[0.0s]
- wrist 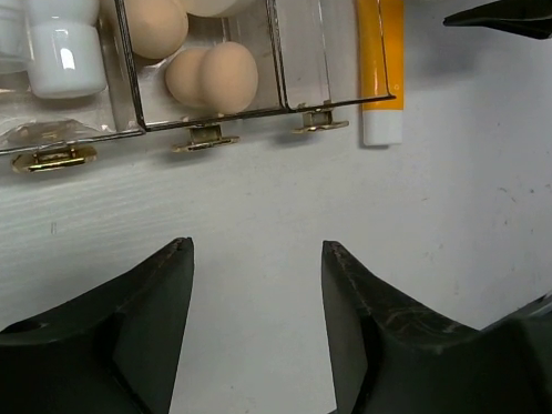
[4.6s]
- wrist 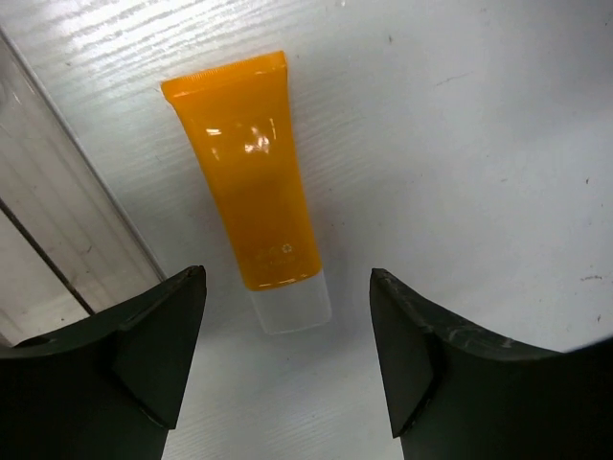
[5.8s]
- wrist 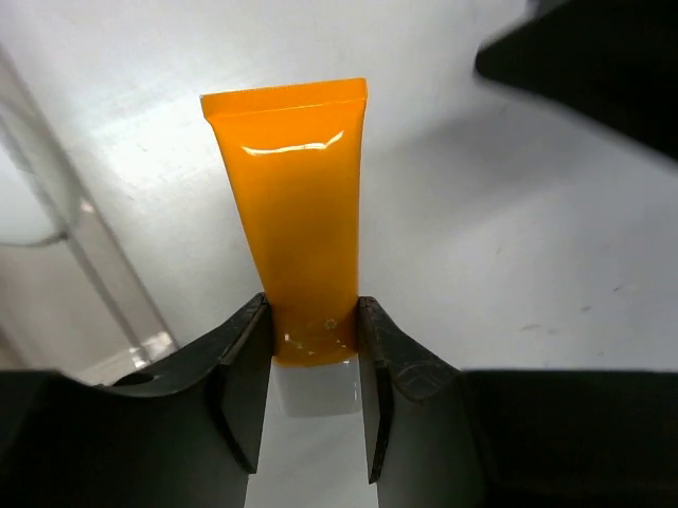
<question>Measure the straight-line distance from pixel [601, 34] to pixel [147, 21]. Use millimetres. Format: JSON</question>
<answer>{"value_mm": 223}</answer>
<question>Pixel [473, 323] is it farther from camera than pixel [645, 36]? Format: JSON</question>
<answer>{"value": true}</answer>
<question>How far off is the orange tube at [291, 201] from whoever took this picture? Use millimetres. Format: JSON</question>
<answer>{"value_mm": 124}</answer>
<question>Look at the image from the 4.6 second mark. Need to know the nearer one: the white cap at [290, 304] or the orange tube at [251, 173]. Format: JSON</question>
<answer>{"value": "orange tube"}</answer>
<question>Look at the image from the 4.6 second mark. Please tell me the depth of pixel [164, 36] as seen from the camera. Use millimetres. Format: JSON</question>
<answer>{"value_mm": 133}</answer>
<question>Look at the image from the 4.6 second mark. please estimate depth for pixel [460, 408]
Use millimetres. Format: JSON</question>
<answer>{"value_mm": 65}</answer>
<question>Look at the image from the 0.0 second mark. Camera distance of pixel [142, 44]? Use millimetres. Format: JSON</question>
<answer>{"value_mm": 215}</answer>
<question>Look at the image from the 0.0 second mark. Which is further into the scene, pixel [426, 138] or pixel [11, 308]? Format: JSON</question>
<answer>{"value": "pixel [426, 138]"}</answer>
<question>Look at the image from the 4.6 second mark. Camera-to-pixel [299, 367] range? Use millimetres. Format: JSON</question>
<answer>{"value_mm": 207}</answer>
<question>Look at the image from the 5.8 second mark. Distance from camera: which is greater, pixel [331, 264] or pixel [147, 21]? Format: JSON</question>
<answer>{"value": "pixel [147, 21]"}</answer>
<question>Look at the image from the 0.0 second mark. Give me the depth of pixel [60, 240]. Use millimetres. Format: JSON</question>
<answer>{"value_mm": 247}</answer>
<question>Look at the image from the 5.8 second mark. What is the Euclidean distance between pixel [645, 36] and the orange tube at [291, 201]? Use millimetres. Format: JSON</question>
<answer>{"value_mm": 106}</answer>
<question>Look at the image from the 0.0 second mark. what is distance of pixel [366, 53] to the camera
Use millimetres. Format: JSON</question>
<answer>{"value_mm": 330}</answer>
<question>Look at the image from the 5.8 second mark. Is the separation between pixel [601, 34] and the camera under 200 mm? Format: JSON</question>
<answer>{"value": true}</answer>
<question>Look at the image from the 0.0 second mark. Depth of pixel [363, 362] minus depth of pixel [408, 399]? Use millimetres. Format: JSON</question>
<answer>{"value_mm": 22}</answer>
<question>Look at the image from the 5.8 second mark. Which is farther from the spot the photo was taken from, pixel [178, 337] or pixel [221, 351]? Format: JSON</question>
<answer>{"value": "pixel [178, 337]"}</answer>
